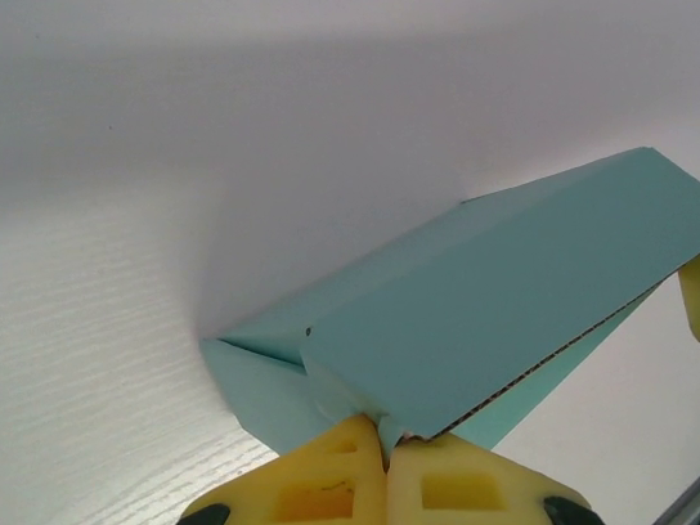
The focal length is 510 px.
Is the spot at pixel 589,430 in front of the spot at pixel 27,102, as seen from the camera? No
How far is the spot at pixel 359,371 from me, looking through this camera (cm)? 8.6
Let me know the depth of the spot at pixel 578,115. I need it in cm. 31.6
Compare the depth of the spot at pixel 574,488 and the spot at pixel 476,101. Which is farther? spot at pixel 574,488
